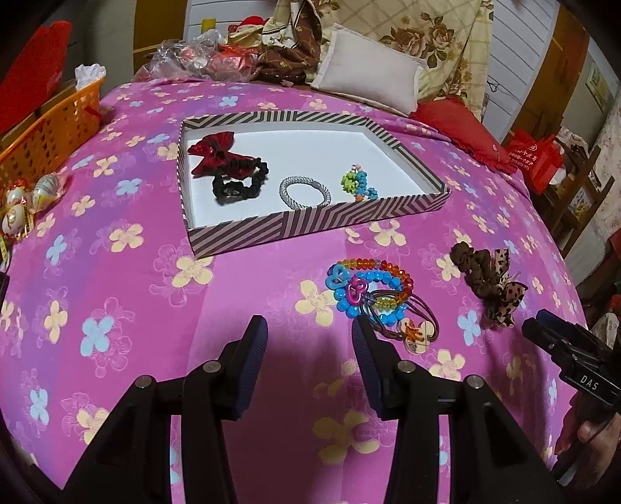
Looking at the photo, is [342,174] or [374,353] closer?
[374,353]

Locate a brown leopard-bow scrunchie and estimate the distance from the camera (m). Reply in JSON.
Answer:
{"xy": [489, 279], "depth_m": 0.237}

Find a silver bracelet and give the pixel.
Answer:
(305, 193)

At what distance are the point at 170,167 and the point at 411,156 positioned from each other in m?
0.356

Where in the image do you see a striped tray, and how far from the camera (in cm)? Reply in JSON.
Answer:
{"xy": [311, 227], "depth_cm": 22.0}

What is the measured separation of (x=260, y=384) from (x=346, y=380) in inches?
2.43

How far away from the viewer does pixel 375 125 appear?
0.378 m

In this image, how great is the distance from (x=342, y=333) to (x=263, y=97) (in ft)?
1.749

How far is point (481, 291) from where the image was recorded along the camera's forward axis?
8.88 inches

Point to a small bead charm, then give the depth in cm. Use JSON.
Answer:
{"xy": [359, 182], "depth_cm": 26.7}

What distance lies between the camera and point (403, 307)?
0.194 m

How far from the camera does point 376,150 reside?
378 millimetres

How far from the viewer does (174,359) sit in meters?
0.139

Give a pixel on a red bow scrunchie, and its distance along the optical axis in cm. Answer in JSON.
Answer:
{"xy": [221, 159], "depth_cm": 24.8}

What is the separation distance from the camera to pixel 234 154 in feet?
0.870

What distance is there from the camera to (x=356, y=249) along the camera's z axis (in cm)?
23.3

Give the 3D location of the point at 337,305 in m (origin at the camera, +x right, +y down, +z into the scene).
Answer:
(0.021, 0.036, 0.190)

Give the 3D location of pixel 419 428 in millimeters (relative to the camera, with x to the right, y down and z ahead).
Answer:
(30, 46, 48)

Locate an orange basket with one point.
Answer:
[43,128]

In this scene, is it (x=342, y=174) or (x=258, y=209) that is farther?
(x=342, y=174)

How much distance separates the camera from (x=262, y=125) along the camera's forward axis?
32.5cm

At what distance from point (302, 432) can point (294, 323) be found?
0.082 meters
